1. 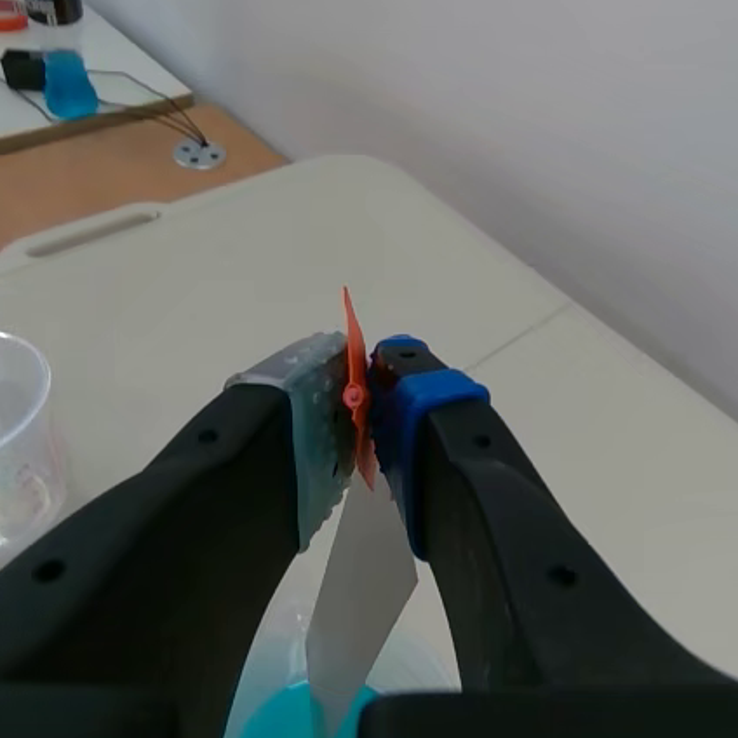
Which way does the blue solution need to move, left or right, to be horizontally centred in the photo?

right

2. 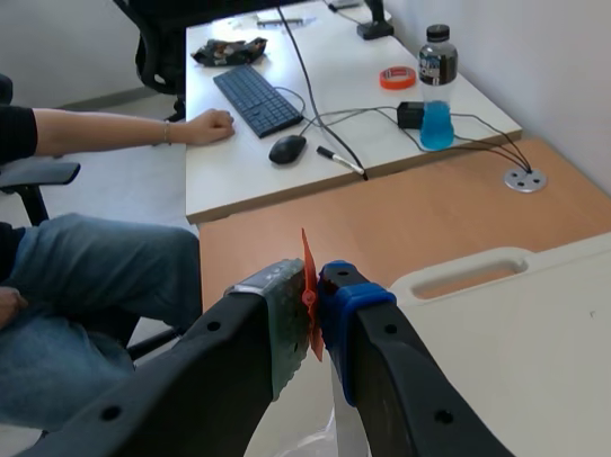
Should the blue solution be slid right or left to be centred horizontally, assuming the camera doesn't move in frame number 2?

left

